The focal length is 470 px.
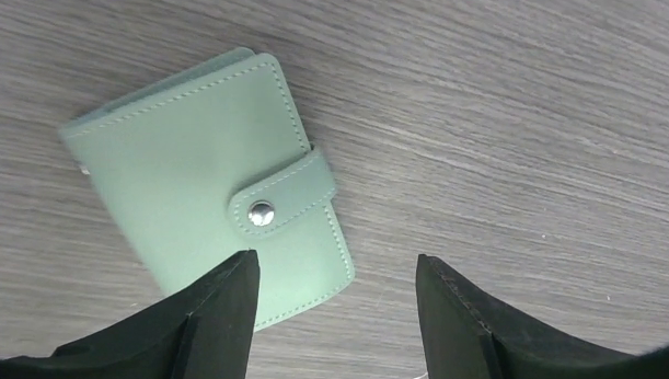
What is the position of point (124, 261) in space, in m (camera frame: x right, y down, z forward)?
(-0.087, 0.030, 0.197)

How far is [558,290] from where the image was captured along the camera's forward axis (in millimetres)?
256

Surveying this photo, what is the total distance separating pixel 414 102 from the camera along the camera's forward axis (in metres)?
0.20

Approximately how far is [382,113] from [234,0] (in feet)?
0.23

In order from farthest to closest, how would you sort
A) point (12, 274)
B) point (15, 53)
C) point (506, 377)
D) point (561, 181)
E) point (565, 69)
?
point (561, 181) → point (565, 69) → point (12, 274) → point (15, 53) → point (506, 377)

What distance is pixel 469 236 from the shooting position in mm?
230

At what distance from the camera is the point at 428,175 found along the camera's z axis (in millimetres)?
214

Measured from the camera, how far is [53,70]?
0.17 m

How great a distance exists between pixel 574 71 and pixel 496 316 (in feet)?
0.53

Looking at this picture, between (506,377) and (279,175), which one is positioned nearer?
(506,377)

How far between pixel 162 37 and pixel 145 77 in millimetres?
16

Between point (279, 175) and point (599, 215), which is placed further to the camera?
point (599, 215)

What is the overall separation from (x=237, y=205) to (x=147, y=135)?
0.04 metres

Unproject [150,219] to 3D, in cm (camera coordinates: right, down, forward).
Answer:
(-6.8, 1.1, 17.6)

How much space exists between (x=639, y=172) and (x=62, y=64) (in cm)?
26.5

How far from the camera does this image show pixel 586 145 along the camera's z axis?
226 mm

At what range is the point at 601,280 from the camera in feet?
0.85

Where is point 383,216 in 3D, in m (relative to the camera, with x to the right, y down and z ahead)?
(0.023, 0.012, 0.216)

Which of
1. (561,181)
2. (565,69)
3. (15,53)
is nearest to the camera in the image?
(15,53)

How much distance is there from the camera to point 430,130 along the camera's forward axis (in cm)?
20.6

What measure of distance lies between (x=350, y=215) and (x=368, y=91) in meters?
0.06

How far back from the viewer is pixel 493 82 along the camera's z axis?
20.4 centimetres

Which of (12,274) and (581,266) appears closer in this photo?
(12,274)
